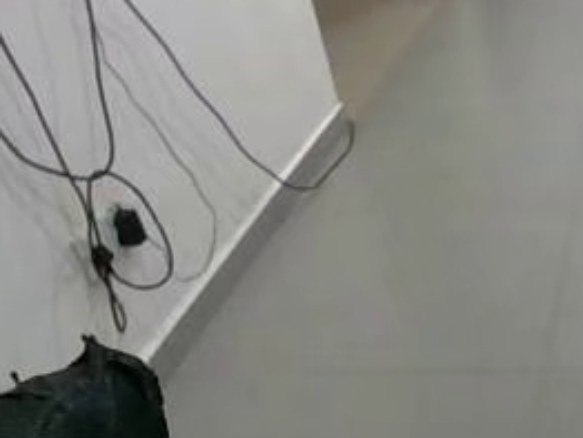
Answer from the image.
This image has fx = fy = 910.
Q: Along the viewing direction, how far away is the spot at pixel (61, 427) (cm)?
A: 8.3 cm
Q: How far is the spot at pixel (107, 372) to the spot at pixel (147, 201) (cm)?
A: 141.4 cm
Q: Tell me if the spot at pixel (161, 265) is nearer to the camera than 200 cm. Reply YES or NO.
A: YES
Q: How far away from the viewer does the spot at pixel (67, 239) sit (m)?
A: 1.375 m
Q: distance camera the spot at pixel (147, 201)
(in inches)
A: 61.1 in
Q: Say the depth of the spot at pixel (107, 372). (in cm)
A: 15.4 cm
